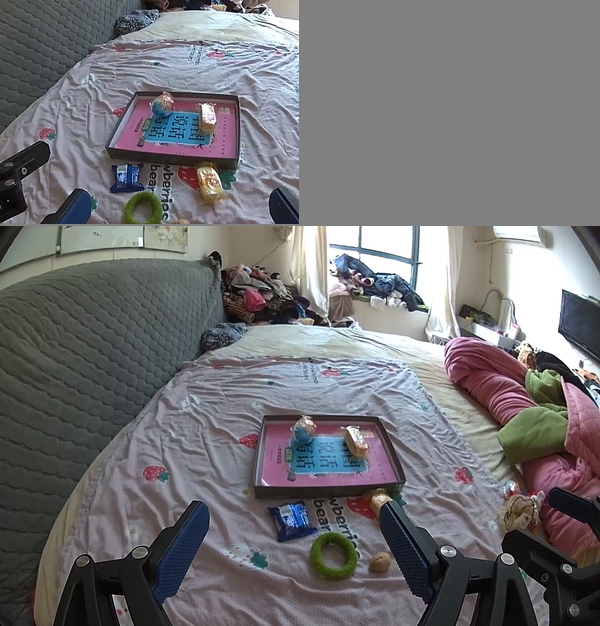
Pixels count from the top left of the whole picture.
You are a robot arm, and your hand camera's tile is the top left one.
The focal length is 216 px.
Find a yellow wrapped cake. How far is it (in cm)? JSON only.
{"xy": [210, 181], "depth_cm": 40.0}
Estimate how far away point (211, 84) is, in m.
0.675
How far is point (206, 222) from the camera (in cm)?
34.8
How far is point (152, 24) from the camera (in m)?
1.383
